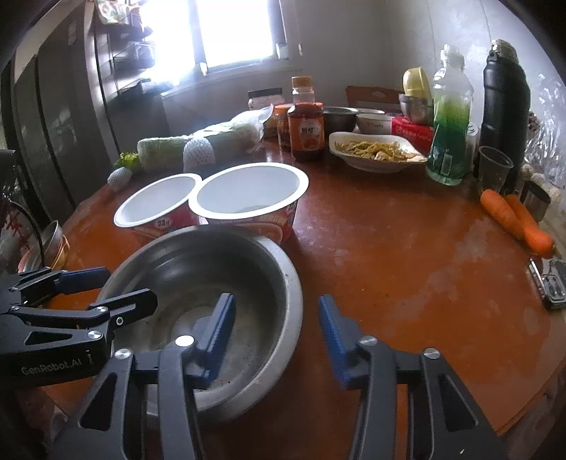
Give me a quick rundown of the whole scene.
A cluttered reddish-brown table in a room with a bright window, with black gripper parts reaching in from the bottom and left. Bowls and tubs sit near the gripper, with jars, bottles and a dish of food further back. There are also some carrots and a dark flask on the right side.
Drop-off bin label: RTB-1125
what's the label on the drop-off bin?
RTB-1125
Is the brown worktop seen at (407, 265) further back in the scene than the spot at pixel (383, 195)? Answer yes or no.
no
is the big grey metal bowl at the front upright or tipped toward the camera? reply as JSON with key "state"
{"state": "tipped toward the camera"}
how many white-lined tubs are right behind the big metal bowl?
two
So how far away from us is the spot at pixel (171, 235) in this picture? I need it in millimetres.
162 mm
